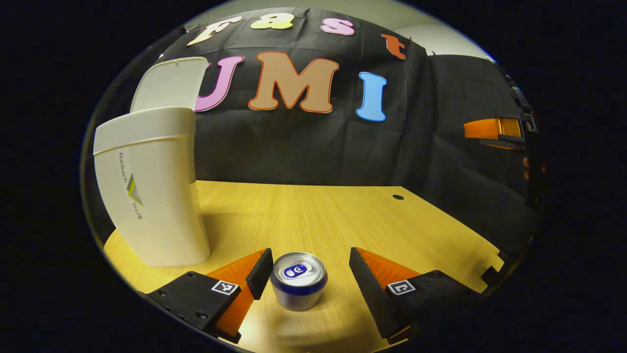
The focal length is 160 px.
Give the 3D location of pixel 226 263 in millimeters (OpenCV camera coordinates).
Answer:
(-157, 172, 205)

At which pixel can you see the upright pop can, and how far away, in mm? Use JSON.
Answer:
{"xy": [298, 280], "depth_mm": 111}

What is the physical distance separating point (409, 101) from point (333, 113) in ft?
1.318

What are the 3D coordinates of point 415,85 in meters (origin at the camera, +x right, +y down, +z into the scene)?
(0.501, -0.519, 0.504)

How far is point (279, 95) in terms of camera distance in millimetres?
482

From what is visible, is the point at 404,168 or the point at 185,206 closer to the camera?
the point at 185,206

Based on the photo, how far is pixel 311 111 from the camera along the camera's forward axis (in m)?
0.536

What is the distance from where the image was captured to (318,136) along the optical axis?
0.578 m

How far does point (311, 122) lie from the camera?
552mm

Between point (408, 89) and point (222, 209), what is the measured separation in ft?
3.085

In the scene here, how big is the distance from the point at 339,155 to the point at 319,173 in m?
0.119

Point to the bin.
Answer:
[155, 195]

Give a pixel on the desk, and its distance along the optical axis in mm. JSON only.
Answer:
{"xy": [314, 211], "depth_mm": 442}

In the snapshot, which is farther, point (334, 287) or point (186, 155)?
point (334, 287)

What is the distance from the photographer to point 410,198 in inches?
22.92

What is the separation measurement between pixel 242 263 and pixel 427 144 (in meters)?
0.798

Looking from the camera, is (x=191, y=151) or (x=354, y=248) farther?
(x=191, y=151)

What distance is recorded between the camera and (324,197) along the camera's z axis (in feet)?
1.771

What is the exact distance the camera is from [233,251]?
0.239m

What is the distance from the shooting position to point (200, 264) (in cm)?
17.9
